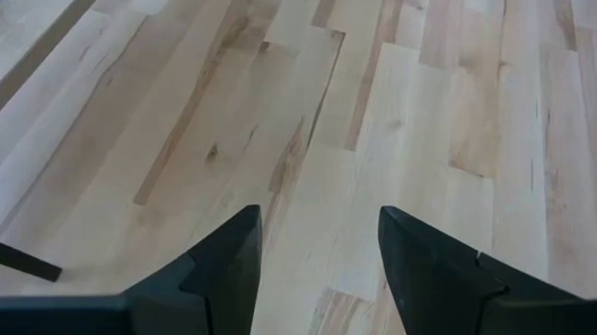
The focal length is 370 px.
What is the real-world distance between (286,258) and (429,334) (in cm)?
23.2

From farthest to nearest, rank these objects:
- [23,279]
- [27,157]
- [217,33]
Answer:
[217,33], [27,157], [23,279]

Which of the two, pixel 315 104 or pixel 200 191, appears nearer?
pixel 200 191

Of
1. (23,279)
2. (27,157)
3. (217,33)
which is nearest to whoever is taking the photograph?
(23,279)

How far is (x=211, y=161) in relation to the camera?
341 millimetres

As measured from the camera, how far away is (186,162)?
1.112 feet

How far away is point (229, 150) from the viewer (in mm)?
347

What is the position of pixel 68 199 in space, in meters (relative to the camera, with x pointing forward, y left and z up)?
(0.317, 0.204, -0.028)

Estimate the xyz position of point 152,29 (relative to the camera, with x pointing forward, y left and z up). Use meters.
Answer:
(0.414, 0.169, 0.160)

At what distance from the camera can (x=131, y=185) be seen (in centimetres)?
32.5

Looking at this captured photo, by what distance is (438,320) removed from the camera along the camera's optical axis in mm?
74

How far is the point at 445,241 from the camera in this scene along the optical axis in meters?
0.081

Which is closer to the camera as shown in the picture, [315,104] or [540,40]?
[315,104]

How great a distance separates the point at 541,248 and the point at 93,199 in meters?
0.392

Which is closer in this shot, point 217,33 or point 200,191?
point 200,191

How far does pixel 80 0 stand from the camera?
22.8cm

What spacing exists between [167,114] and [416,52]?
28.3 cm

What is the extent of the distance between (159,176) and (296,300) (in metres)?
0.163

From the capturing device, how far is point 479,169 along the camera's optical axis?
1.148 ft

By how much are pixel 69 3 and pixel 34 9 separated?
21 mm

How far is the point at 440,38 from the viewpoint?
1.402 feet

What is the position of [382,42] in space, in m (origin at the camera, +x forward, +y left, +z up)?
(0.420, -0.096, 0.145)

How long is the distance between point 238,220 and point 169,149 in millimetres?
274
